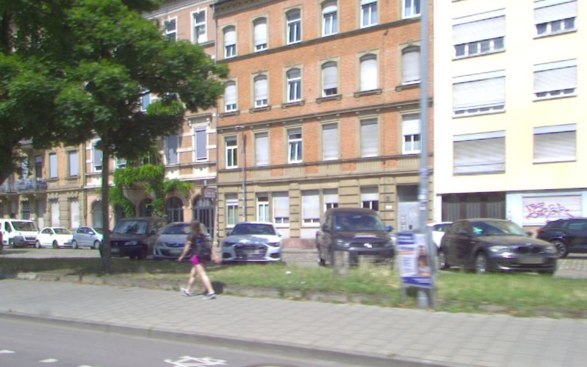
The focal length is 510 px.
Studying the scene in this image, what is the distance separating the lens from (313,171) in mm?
29430

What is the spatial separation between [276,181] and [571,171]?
50.8 ft

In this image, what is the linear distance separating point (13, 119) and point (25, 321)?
21.9 feet

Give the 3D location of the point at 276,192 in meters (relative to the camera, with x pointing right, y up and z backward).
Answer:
(-1.02, -0.57, -30.95)

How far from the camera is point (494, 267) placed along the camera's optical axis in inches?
444

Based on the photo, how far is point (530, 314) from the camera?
297 inches

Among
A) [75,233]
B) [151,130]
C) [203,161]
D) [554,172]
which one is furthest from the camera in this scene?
[75,233]

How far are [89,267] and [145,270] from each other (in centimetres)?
268

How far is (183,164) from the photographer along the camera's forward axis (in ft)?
114

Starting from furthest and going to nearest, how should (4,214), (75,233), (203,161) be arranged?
(4,214)
(75,233)
(203,161)

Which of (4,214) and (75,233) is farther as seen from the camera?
(4,214)

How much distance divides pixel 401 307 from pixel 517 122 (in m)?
18.2

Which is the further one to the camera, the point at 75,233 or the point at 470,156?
the point at 75,233

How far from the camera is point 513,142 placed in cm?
2393

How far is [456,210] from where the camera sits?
998 inches

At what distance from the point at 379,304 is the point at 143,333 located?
400 cm

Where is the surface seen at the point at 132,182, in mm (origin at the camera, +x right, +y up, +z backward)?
(-11080, -18, -35577)

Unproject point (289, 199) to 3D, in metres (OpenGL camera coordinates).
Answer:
(-0.26, -0.93, -30.48)

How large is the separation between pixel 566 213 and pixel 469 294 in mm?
16953

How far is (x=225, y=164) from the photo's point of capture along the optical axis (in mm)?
32955

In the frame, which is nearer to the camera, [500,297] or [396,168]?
[500,297]

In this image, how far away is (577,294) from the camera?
8721 millimetres

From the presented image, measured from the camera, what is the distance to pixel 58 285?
13.3 metres
